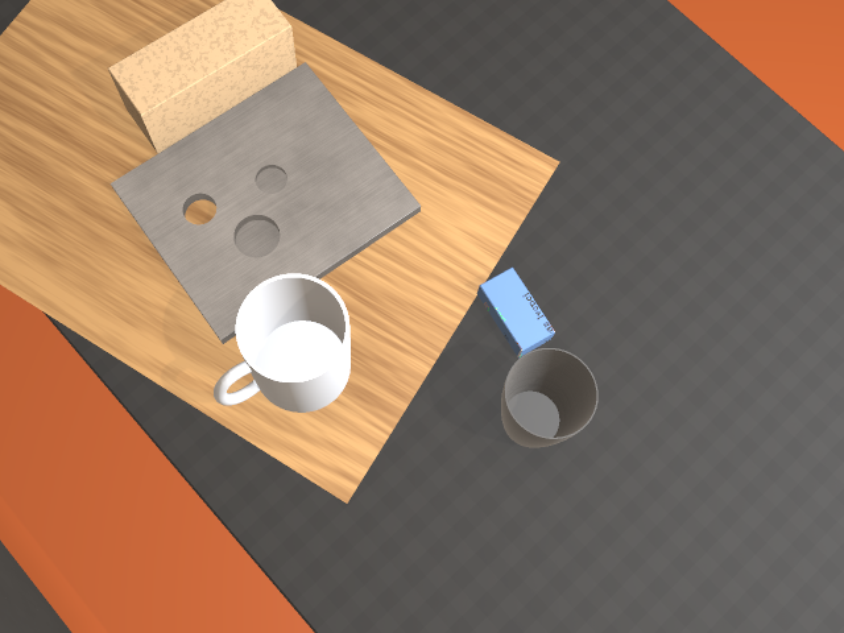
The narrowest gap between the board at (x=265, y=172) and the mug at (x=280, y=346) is 1.3 centimetres.
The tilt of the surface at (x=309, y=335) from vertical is 90°.
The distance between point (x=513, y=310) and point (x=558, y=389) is 7.7 centimetres.
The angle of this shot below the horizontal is 72°.
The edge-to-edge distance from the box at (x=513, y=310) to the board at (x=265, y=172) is 9.1 centimetres.
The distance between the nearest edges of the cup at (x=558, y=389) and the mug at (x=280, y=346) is 12.1 centimetres.
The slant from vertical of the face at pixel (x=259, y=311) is 0°.
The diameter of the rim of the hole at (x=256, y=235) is 4.1 centimetres.
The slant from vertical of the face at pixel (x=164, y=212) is 90°.
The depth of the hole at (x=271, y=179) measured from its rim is 0.6 centimetres.
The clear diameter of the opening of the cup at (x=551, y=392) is 6.7 centimetres.
